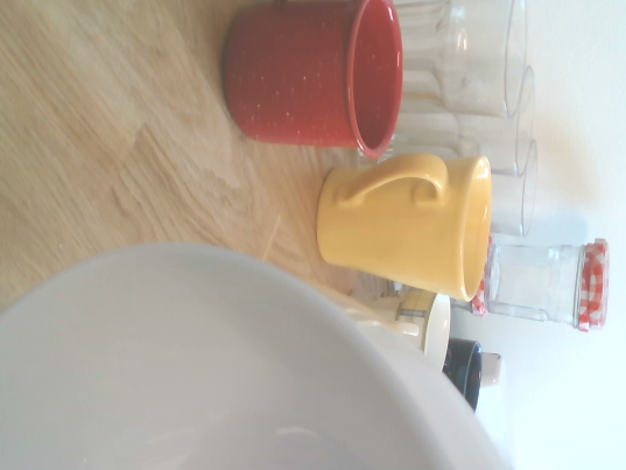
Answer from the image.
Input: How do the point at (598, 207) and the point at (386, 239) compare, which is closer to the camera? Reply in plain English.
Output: The point at (386, 239).
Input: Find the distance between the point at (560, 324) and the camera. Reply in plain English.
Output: 75.6 cm.
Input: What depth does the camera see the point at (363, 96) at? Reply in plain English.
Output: Approximately 42.8 cm.
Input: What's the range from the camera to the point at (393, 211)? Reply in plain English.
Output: Estimated at 47.9 cm.
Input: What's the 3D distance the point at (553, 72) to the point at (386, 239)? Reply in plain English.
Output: Estimated: 22.9 cm.
